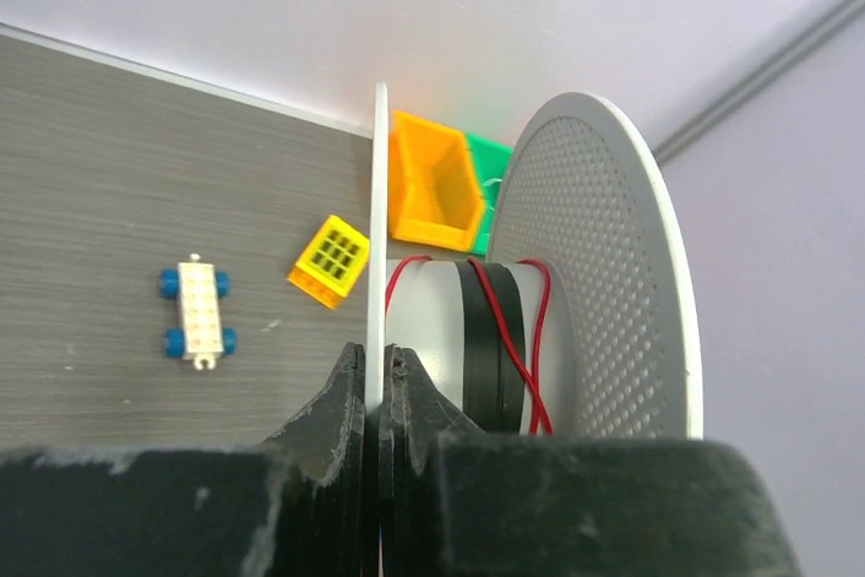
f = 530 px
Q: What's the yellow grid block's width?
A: 6.7cm
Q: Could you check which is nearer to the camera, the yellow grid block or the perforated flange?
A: the perforated flange
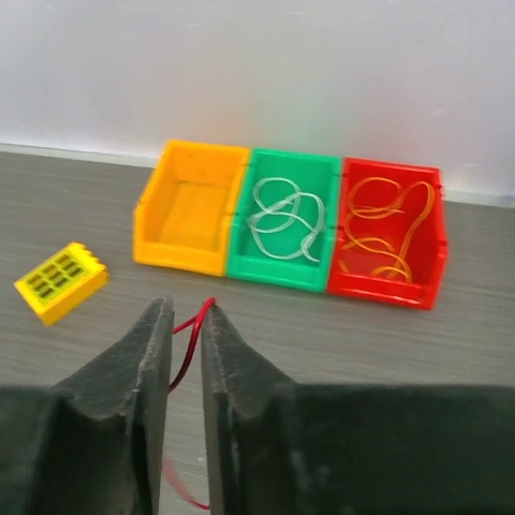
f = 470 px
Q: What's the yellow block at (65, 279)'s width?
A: 9.9cm
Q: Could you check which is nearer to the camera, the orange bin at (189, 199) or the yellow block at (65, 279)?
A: the yellow block
